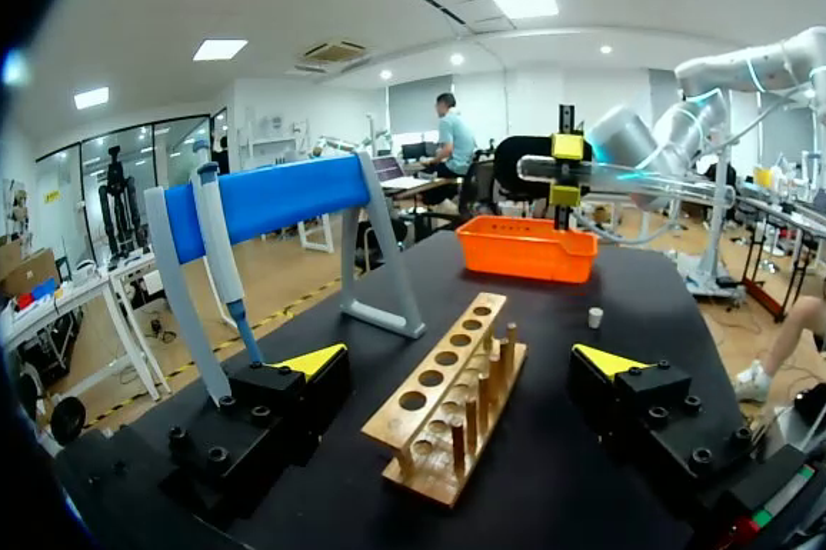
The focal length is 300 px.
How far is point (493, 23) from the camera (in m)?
3.07
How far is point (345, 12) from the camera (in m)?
2.34
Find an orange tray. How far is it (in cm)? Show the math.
Pixel: (530, 245)
Edges: (459, 240), (596, 256)
Apparent size = √((596 - 459)² + (256 - 240)²) = 138 px
True size ≈ 28.0 cm
Distance from the camera = focal length × true size / apparent size = 300 × 28.0 / 138 = 60.9 cm
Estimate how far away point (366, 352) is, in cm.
40.0
